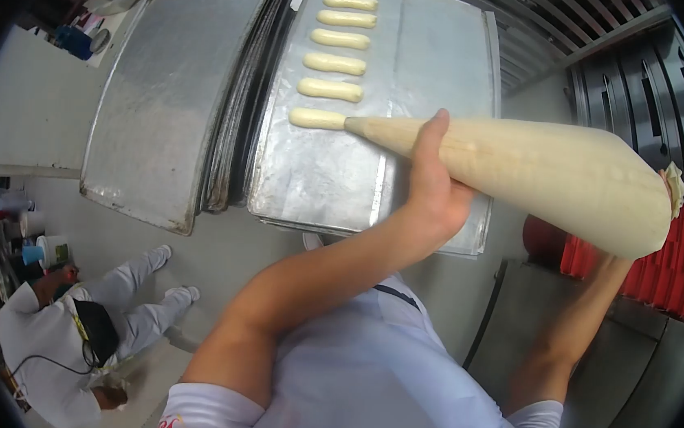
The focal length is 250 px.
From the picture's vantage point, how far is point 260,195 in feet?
1.035

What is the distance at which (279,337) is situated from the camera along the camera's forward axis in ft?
0.915

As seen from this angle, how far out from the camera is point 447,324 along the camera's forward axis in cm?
135.2

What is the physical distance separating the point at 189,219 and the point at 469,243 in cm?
37.2

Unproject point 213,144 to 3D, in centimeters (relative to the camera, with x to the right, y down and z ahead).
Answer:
(-16.7, -9.0, 28.7)

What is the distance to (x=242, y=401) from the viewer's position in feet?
0.510

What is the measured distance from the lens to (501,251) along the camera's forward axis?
1375mm

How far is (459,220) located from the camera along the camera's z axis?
0.792 feet

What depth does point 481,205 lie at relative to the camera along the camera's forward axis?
329mm

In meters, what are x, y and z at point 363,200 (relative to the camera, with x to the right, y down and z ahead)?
(0.028, -0.018, 0.326)

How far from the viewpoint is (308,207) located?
1.081 feet

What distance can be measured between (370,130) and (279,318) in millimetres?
244

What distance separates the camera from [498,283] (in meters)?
1.343

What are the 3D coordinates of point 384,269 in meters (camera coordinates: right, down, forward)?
(0.044, 0.058, 0.255)
